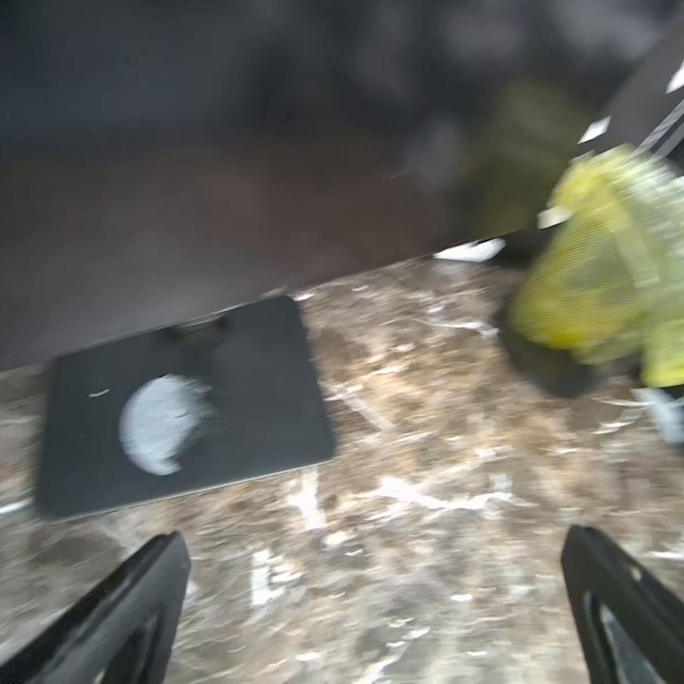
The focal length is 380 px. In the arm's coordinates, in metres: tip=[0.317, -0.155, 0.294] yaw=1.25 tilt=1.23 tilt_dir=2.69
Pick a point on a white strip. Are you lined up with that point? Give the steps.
White strip: at (20, 504)
Where the gripper would land if it went straight down: (239, 652)
Gap right in the image ≈ -0.180 m
Gap up in the image ≈ 0.079 m
Image right, in the arm's axes = (cos(yaw), sin(yaw)) = (cos(1.25), sin(1.25)) = (0.315, 0.949)
Image up, in the arm's axes = (-sin(yaw), cos(yaw)) = (-0.949, 0.315)
Move = gap right × image right + gap up × image up = -0.180 × (0.315, 0.949) + 0.079 × (-0.949, 0.315) = (-0.132, -0.146) m
Target = tip + move = (0.317, -0.155) + (-0.132, -0.146) = (0.185, -0.301) m
Length of the move = √((-0.132)² + (-0.146)²) = 0.197 m
Lined up (within 0.02 m)? 0.197 ≥ 0.02, so no
